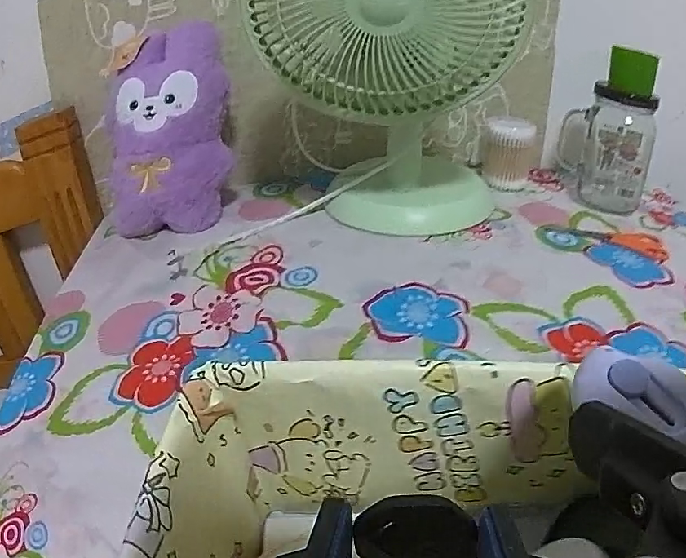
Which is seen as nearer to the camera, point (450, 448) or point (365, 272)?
point (450, 448)

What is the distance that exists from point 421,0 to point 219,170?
260 mm

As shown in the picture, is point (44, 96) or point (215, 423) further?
point (44, 96)

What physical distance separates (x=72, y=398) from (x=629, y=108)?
556 millimetres

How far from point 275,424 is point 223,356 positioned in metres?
0.159

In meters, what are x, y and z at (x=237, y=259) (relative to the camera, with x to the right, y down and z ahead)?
(-0.093, -0.020, 0.439)

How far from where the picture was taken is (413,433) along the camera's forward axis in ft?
0.574

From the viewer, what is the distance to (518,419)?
16.8 centimetres

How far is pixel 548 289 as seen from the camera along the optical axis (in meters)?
0.374

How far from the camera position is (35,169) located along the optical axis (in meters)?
0.494

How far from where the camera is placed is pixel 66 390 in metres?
0.313

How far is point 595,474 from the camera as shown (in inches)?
3.97

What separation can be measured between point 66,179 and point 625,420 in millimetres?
585

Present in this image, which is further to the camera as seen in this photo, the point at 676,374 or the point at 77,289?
the point at 77,289

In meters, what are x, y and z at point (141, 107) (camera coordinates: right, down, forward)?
(-0.200, -0.177, 0.451)

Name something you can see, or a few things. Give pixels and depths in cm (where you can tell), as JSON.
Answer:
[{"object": "green fan", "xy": [384, 58], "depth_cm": 33.9}, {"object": "glass jar mug", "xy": [616, 148]}, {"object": "cotton swab tub", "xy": [506, 152], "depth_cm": 52.5}, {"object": "yellow birthday-print box", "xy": [210, 458], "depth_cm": 16.5}, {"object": "purple plush toy", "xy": [168, 133], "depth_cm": 45.3}, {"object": "flowered tablecloth", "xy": [322, 287], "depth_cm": 39.1}]

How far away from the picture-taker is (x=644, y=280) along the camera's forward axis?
382mm

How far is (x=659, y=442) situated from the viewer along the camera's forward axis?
0.266 ft
